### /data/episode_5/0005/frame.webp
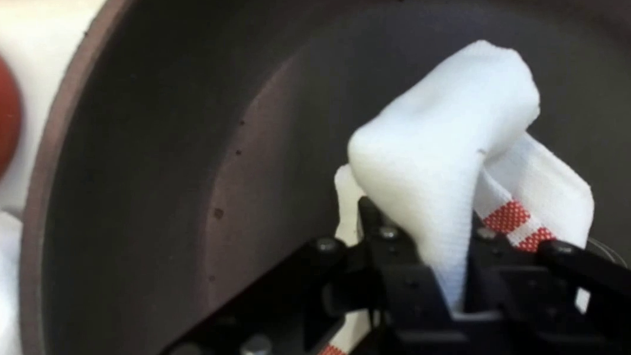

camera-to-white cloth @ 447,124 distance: 0.131 meters
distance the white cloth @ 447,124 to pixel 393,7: 0.076 meters
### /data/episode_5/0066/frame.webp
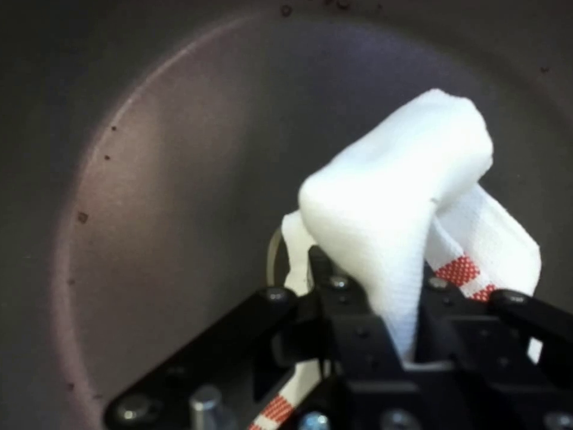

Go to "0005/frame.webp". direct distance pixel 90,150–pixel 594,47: 0.201 meters
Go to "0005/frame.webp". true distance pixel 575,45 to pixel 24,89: 0.237 meters
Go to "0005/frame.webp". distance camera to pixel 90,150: 0.147 meters
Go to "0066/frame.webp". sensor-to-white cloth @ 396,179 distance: 0.131 meters
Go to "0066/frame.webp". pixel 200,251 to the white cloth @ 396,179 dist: 0.093 meters
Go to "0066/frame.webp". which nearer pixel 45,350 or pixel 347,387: pixel 347,387
